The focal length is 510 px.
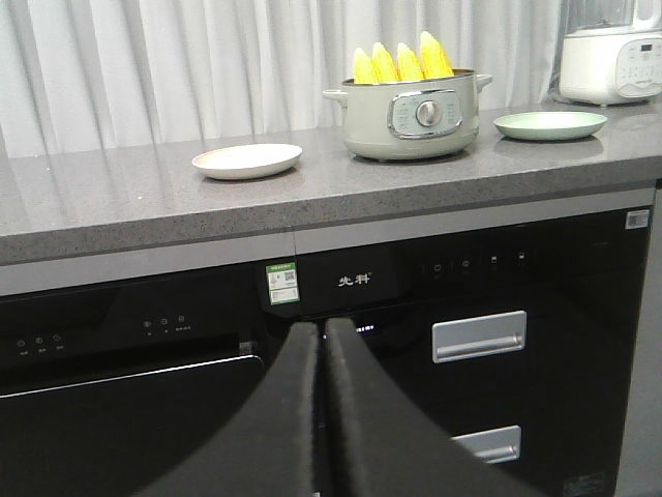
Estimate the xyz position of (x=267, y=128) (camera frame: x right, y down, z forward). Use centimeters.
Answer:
(-13.5, -25.2, 132.0)

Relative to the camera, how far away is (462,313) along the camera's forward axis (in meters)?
0.85

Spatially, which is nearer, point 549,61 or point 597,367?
point 597,367

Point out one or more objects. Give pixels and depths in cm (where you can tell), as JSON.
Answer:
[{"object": "light green plate", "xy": [548, 124]}, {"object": "white blender", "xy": [610, 57], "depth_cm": 119.4}, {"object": "white plate", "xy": [246, 159]}, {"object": "pale green pot", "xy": [416, 116], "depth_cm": 82.0}]

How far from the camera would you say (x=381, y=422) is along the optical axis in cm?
7.7

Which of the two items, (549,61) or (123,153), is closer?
(123,153)

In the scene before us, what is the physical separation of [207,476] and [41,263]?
745 mm

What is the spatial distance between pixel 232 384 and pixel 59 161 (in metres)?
0.70

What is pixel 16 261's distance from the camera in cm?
70.3

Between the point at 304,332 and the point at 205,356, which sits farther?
the point at 205,356

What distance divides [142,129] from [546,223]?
95.7cm

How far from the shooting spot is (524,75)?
1380mm

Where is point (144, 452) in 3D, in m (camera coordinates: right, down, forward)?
(-0.282, 0.362, 0.834)

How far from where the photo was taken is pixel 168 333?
77.7cm

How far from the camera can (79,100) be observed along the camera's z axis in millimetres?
1247

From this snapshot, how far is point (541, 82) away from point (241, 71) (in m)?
0.80

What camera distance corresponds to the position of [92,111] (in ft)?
4.15

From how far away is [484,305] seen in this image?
85.0 cm
